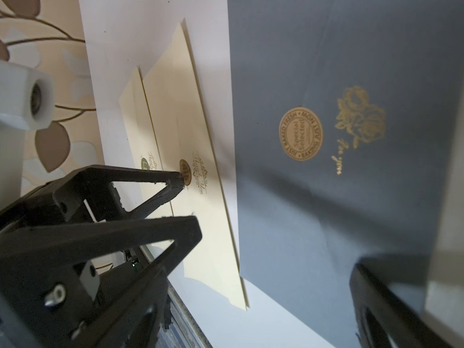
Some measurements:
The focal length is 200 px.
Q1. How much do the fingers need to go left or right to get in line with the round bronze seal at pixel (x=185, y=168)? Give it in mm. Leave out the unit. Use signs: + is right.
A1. -72

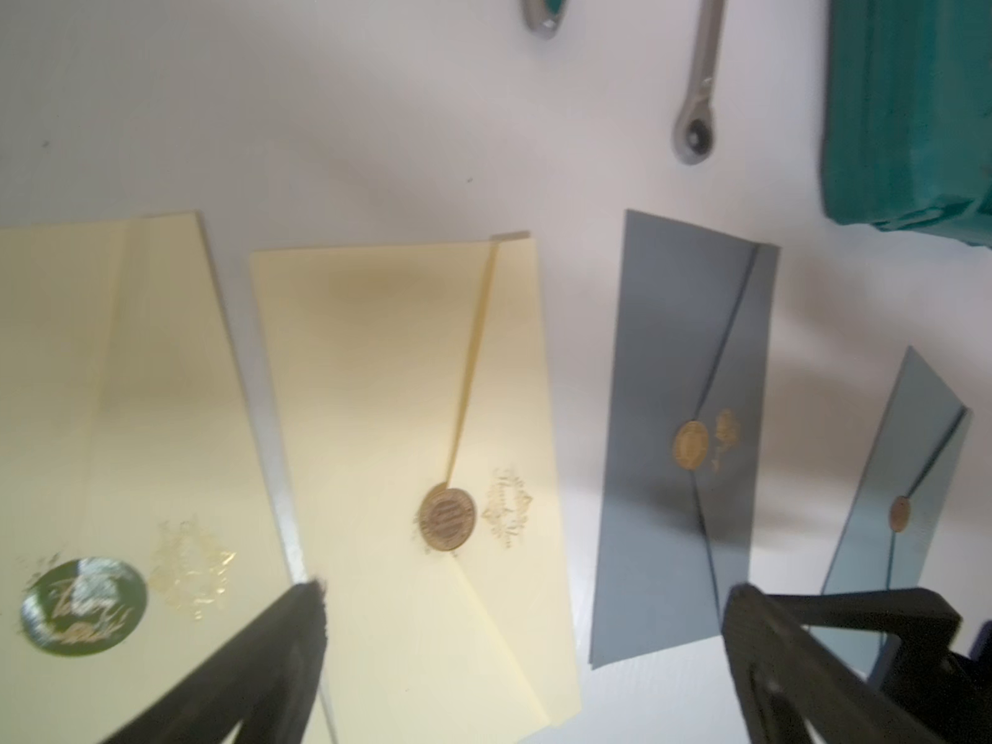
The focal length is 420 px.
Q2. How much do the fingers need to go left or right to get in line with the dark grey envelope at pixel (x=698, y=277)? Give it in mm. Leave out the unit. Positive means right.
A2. +94

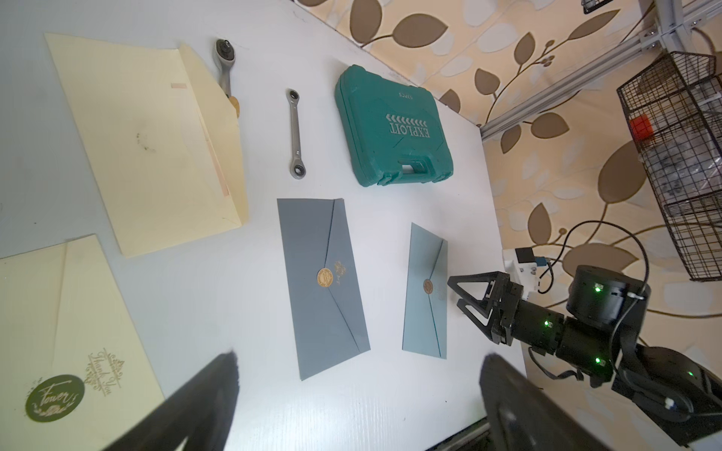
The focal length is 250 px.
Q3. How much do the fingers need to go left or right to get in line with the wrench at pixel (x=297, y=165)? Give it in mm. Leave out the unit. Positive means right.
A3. -93

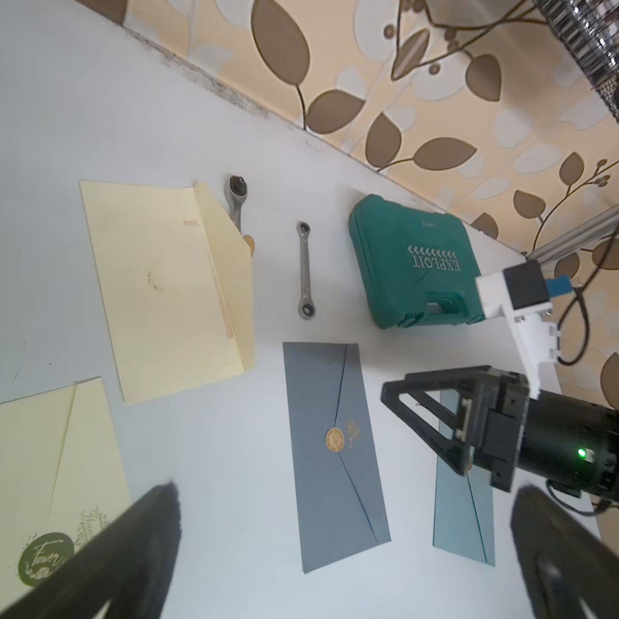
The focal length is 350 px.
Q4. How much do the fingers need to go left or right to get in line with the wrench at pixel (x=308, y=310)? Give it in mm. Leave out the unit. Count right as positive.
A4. -50

